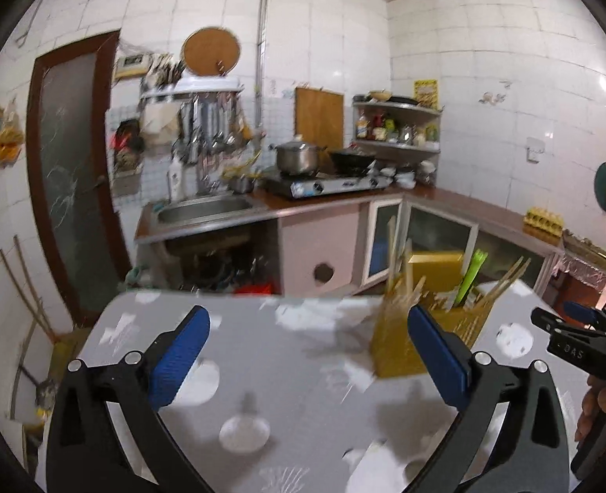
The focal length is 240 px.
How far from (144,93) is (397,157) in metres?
2.044

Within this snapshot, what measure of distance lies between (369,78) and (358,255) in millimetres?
1546

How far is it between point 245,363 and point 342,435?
7.00 inches

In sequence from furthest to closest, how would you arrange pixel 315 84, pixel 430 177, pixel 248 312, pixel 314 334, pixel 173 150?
1. pixel 430 177
2. pixel 315 84
3. pixel 173 150
4. pixel 248 312
5. pixel 314 334

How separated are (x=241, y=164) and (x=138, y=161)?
2.092 feet

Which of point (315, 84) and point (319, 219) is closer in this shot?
point (319, 219)

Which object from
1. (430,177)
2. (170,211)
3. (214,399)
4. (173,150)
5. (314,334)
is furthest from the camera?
(430,177)

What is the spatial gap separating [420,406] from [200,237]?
0.971m

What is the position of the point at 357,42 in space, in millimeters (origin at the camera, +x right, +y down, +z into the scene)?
(462, -1739, 1481)

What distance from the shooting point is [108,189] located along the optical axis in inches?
40.86

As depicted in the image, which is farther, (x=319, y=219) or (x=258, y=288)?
(x=258, y=288)

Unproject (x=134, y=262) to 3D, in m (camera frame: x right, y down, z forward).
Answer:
(-1.067, 0.109, 1.268)

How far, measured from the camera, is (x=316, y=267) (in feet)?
4.512

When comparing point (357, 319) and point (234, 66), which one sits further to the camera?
point (234, 66)

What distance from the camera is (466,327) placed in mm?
265

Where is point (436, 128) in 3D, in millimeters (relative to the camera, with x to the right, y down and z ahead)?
(1107, -970, 1616)

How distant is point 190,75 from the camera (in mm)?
1029

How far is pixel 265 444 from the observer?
0.214m

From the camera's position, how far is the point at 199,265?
1.411 m

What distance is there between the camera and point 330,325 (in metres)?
0.408

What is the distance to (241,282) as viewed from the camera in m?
1.476

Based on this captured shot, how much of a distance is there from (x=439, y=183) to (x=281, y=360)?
1.984 meters

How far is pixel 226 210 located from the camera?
106.2 cm
